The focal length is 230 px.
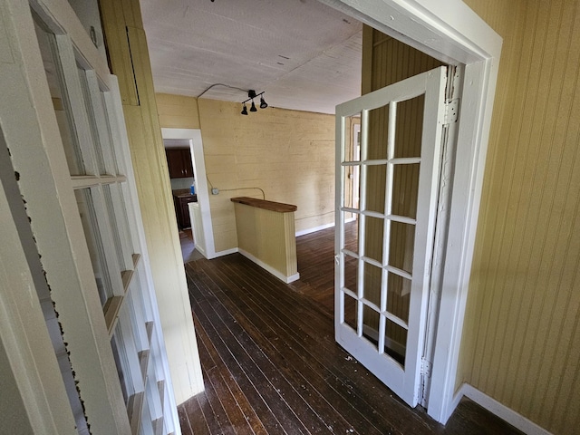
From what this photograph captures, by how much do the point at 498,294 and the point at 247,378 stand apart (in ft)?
5.63

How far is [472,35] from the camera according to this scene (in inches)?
32.6

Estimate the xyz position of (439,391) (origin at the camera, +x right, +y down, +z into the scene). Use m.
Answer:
(0.86, 1.00, 1.33)

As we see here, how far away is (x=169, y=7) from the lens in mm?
1441

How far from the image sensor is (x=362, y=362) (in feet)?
5.80

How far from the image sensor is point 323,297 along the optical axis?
267 centimetres

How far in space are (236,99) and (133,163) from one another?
2837mm

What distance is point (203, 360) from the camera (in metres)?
1.91

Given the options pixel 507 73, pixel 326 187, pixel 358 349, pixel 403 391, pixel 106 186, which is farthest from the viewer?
pixel 326 187

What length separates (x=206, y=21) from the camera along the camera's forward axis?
1.59 m

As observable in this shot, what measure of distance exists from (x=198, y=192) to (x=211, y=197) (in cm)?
20

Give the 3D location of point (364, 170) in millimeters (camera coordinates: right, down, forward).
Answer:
(479, -299, 1483)

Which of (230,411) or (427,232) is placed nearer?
(427,232)

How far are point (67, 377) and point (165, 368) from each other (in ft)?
2.32

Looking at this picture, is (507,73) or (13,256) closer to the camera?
(13,256)

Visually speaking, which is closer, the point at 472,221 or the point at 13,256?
the point at 13,256

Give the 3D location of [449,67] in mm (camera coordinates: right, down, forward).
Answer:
(737, -695, 1073)

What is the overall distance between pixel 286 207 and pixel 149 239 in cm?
188

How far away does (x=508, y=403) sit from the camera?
4.42ft

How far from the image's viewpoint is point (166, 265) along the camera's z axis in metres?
1.35

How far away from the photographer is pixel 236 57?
2.14 m

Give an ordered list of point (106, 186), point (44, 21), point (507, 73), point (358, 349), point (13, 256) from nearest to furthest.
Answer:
1. point (13, 256)
2. point (44, 21)
3. point (106, 186)
4. point (507, 73)
5. point (358, 349)

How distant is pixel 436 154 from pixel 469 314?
0.97 meters
